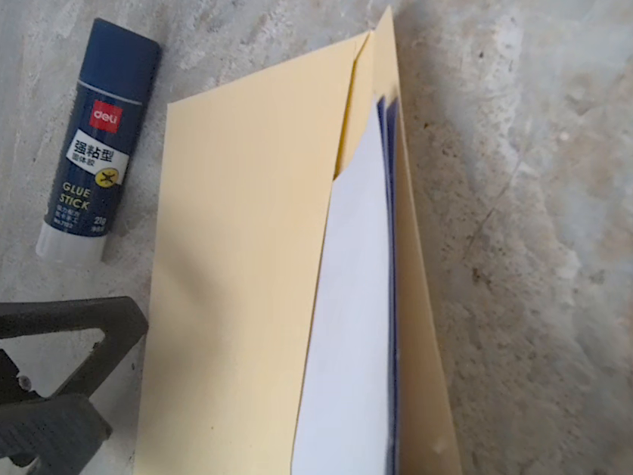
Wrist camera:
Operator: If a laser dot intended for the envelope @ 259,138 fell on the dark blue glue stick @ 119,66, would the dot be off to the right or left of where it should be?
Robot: Left.
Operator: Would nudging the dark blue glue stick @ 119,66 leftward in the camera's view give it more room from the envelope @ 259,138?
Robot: Yes.
